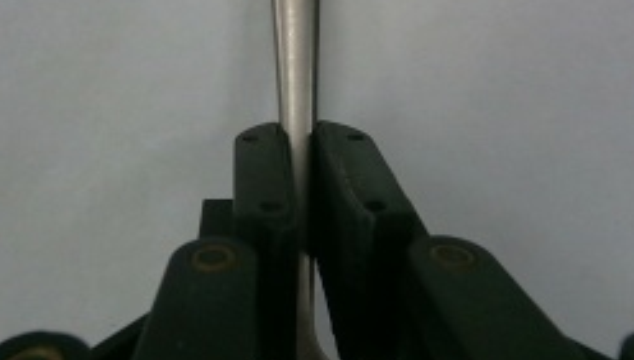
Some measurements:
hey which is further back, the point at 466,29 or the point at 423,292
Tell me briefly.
I'd go with the point at 466,29.
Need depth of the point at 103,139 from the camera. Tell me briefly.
I'd estimate 11.5 cm.
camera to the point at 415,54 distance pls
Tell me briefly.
Somewhere near 11.8 cm.
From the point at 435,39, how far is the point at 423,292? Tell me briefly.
Just about 6.8 cm.
